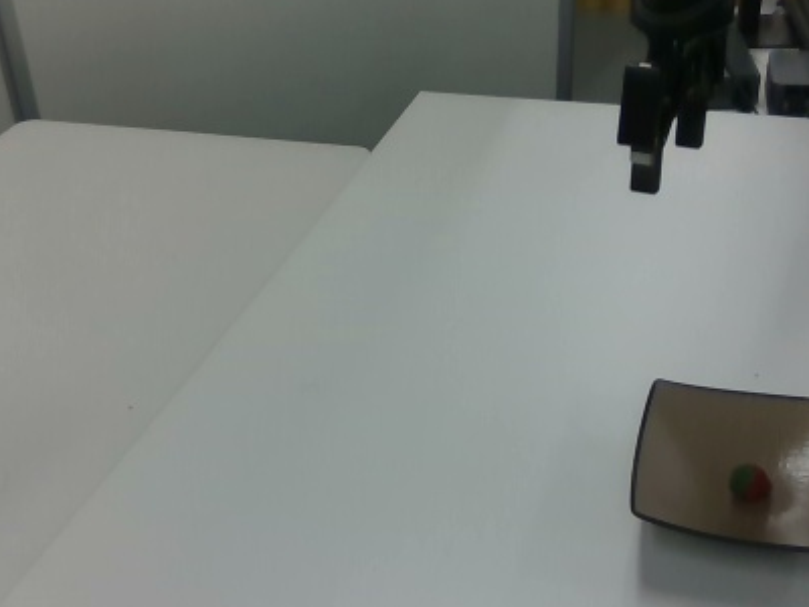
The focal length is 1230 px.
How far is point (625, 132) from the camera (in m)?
0.90
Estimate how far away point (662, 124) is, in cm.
90.7
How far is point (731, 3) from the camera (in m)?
0.88
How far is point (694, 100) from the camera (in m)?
0.98
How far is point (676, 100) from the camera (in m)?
0.90
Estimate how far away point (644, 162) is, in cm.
92.2
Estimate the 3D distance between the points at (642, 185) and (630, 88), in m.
0.08
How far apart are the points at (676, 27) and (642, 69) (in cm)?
3.9
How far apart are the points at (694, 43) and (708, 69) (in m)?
0.03
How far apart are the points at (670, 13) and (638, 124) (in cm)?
8.2
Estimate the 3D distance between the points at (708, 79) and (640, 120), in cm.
7.7
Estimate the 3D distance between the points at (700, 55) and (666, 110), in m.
0.06
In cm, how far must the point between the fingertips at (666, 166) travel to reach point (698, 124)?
4.9
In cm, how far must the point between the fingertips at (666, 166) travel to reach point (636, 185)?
5.6
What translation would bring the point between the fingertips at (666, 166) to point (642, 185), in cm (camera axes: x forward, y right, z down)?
-4.3, -2.9, 2.3
